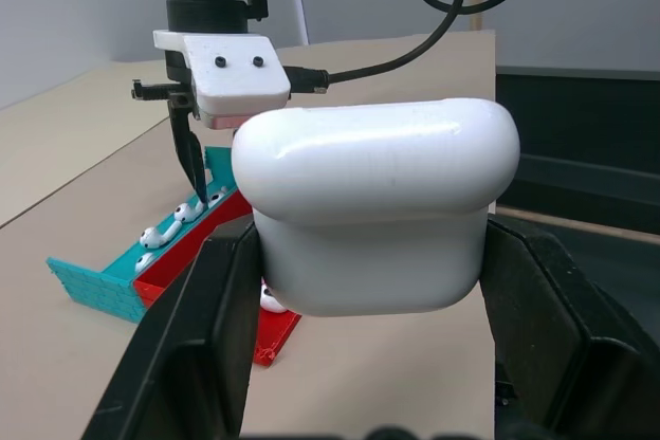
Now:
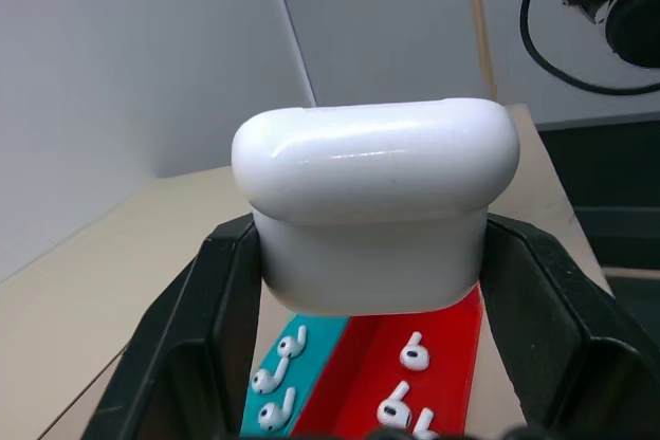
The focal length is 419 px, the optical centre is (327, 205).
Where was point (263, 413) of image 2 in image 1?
[139, 260]
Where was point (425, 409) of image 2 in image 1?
hidden
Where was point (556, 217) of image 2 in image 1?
hidden
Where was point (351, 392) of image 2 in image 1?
hidden
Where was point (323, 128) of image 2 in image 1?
moved
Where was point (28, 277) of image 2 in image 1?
out of view
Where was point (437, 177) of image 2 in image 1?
moved
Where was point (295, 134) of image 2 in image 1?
moved
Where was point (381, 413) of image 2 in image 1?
hidden
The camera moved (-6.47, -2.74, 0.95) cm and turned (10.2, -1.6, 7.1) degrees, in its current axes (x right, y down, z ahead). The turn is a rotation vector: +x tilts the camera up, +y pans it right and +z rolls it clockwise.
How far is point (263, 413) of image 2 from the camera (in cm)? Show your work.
Match in image 1: (139, 260)
Lens distortion: small
Corrected for the turn = (139, 260) rotated by (-10.2, 1.6, -7.1) degrees = (158, 361)
Parallax in x = 158 − 263 = -105 px
Pixels from centre = 158 − 327 = -169 px
Depth = (focal length × move right − pixels from centre × move ahead) / parallax = (419 × (-6.47) − (-169) × 0.95) / (-105) = (-2710.93 − (-160.55)) / (-105) = -2550.38 / (-105) = 24.3 cm
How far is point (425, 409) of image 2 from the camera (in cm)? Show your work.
Match in image 1: hidden, so can't triangulate
Depth ≈ 21.5 cm
